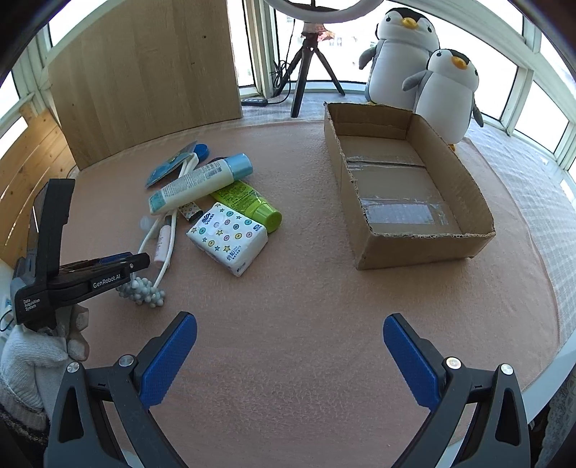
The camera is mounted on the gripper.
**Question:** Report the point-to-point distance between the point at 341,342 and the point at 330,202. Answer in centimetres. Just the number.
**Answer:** 16.2

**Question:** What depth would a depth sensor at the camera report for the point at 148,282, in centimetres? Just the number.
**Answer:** 19.6

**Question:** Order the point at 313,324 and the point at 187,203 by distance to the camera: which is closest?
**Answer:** point at 313,324

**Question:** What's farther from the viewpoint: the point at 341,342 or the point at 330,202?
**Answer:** point at 330,202

